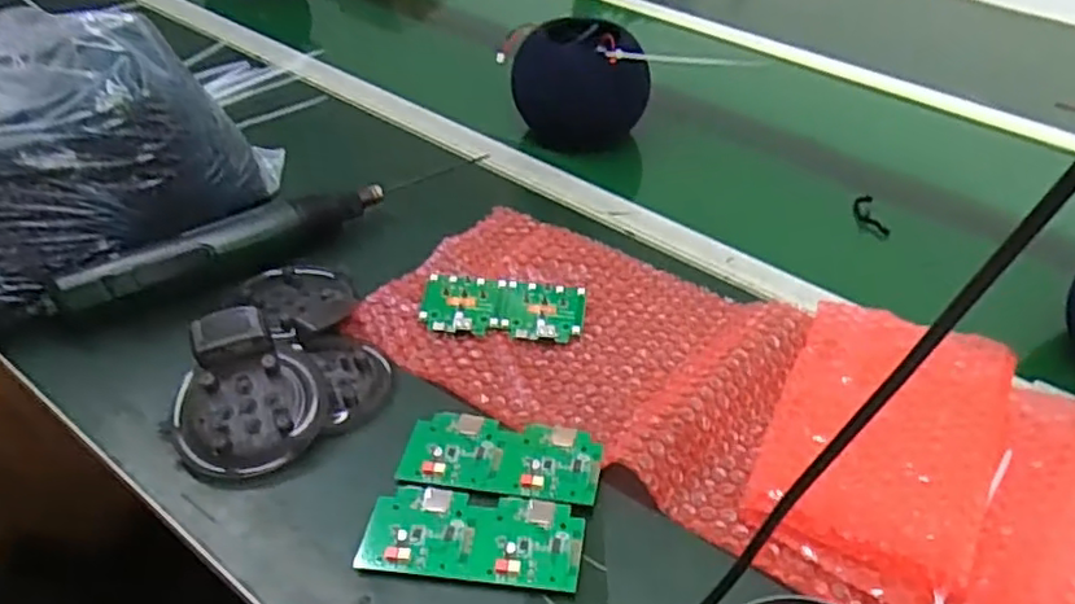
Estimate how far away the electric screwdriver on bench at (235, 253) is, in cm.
56.1
